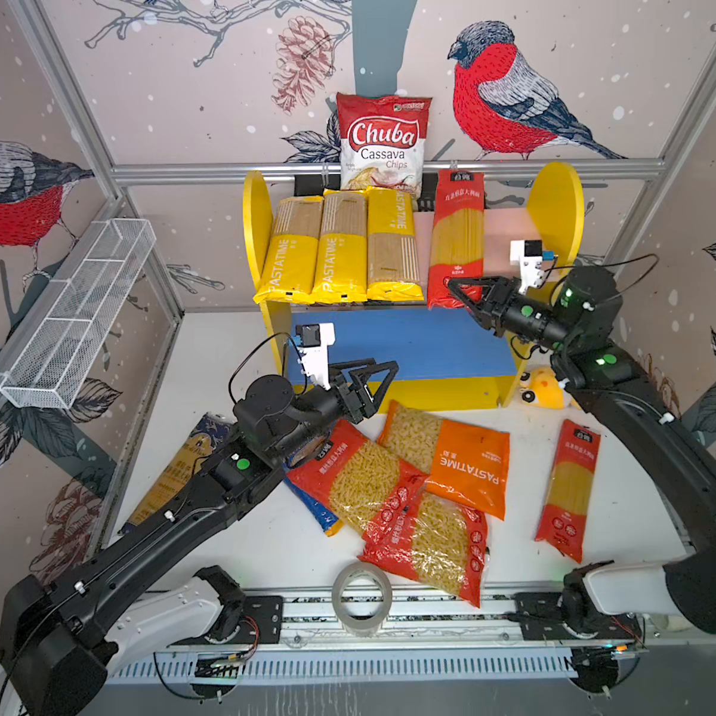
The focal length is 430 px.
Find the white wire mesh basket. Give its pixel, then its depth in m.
(104, 278), 0.870 m
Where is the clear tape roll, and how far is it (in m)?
(369, 567), 0.764 m
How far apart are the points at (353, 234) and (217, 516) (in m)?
0.500
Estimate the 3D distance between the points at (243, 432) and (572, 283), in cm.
45.0
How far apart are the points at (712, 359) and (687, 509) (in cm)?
52.0
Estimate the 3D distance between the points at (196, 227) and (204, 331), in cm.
30.2
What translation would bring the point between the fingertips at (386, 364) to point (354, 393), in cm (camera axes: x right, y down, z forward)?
-4.6, 3.5, -7.4
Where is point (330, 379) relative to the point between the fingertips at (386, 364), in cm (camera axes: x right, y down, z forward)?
-8.0, 1.8, -5.9
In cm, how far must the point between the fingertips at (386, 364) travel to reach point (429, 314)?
10.2
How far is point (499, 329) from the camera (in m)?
0.649
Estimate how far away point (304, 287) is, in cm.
67.5
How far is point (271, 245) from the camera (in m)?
0.748
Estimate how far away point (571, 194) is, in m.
0.657
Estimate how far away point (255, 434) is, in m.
0.495
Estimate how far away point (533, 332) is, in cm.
60.9
